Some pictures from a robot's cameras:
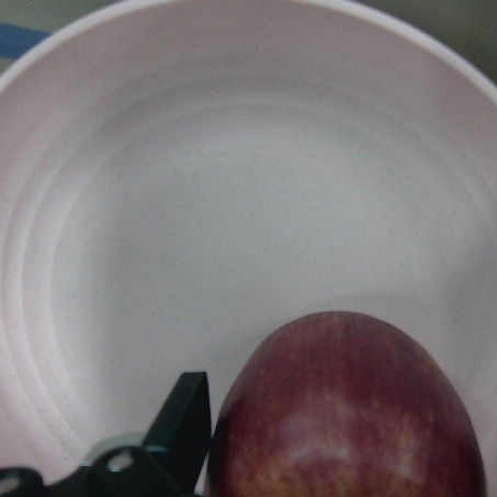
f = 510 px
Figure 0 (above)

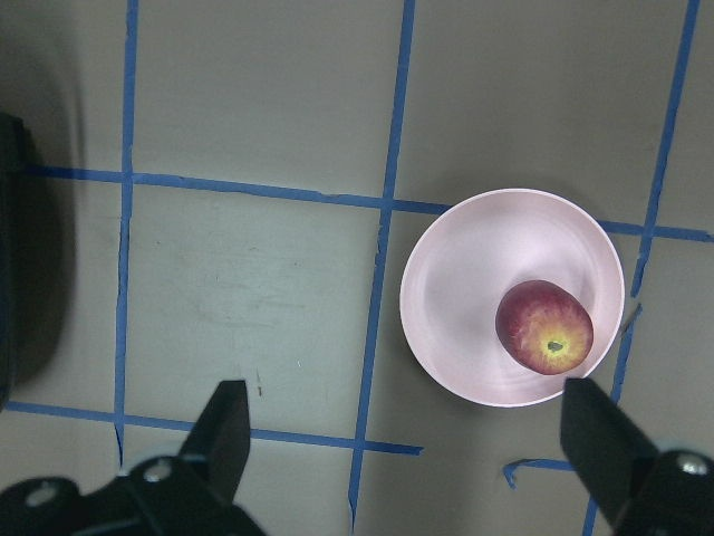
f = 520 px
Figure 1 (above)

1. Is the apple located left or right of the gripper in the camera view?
Right.
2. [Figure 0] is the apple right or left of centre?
Right.
